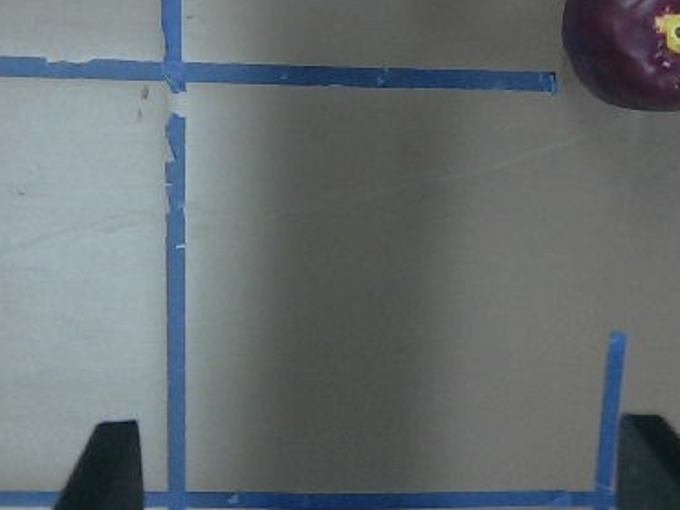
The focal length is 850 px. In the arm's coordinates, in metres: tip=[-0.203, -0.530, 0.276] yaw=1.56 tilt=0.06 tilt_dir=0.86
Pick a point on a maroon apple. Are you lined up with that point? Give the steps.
Maroon apple: pixel (653, 22)
Spot straight below the gripper: (313, 169)
Error right in the picture ≈ 0.140 m
Error up in the picture ≈ 0.073 m
Picture right, in the arm's axes = (cos(yaw), sin(yaw)) = (cos(1.56), sin(1.56)) = (0.011, 1.000)
Picture up, in the arm's axes = (-sin(yaw), cos(yaw)) = (-1.000, 0.011)
Move = error right × picture right + error up × picture up = 0.140 × (0.011, 1.000) + 0.073 × (-1.000, 0.011) = (-0.071, 0.141) m
Target = tip + move = (-0.203, -0.530) + (-0.071, 0.141) = (-0.274, -0.389) m
Length of the move = √((-0.071)² + 0.141²) = 0.158 m
Lined up (within 0.02 m)? 0.158 ≥ 0.02, so no
